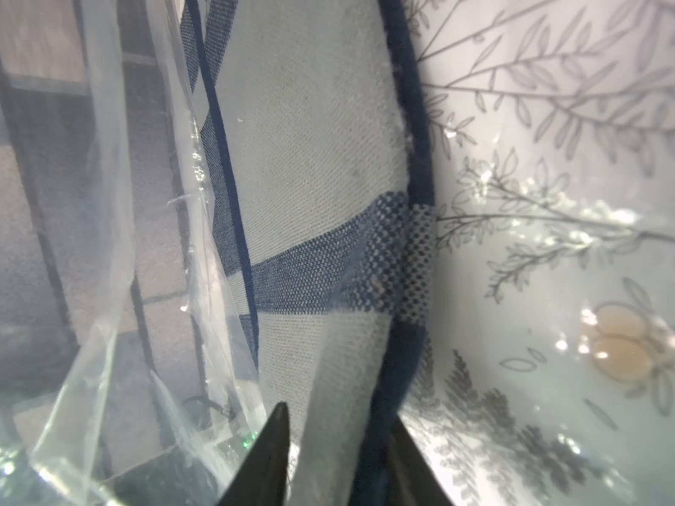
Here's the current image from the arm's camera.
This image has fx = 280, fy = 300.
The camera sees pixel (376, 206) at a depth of 0.10 m.
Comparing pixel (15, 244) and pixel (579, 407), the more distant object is pixel (15, 244).
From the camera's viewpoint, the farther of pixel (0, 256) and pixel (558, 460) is pixel (0, 256).
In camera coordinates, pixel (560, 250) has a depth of 0.07 m.
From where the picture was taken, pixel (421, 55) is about 0.09 m away.
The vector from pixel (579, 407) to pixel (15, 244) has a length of 0.61 m.
